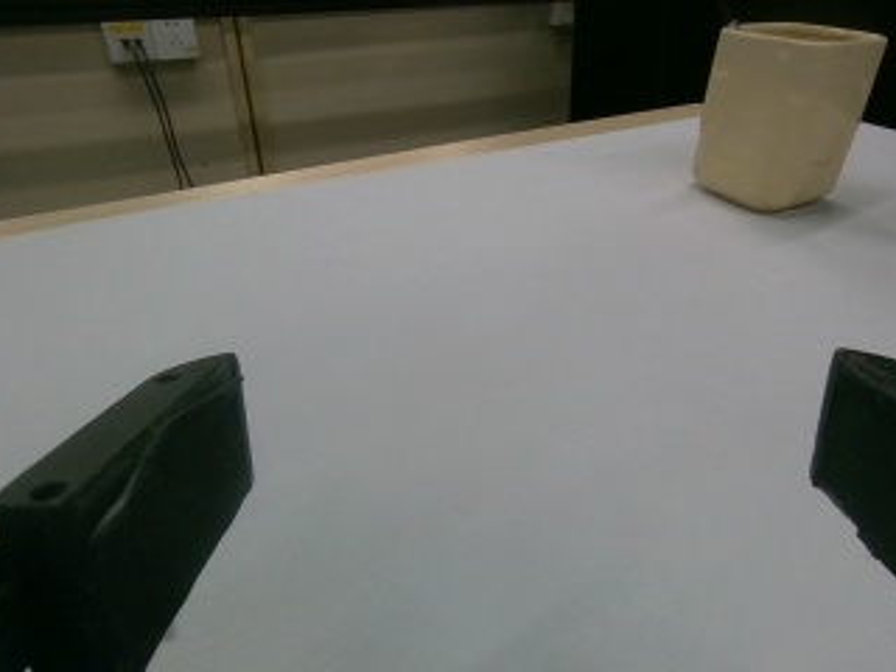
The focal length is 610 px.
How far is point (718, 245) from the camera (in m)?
0.376
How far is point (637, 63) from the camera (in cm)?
141.8
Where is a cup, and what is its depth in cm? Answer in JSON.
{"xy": [793, 71], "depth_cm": 36.5}
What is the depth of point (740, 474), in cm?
21.8
